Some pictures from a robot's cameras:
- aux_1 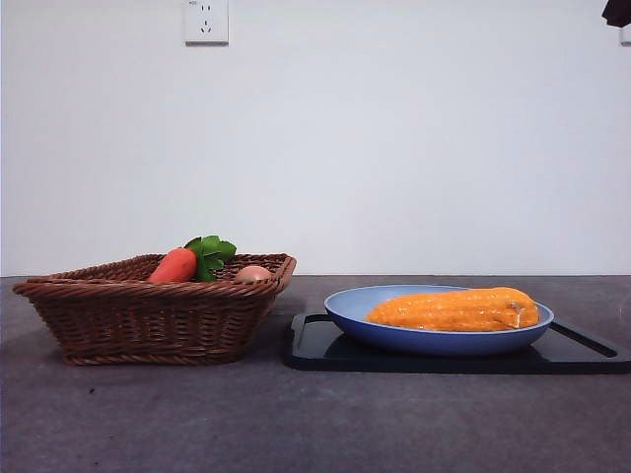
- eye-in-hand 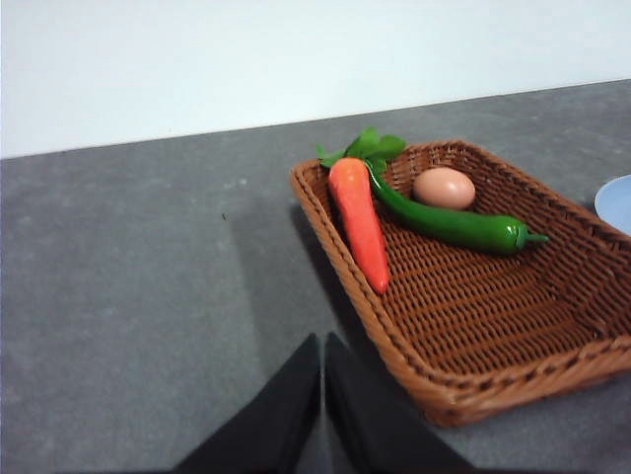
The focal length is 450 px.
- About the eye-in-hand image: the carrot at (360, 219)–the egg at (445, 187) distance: 10 centimetres
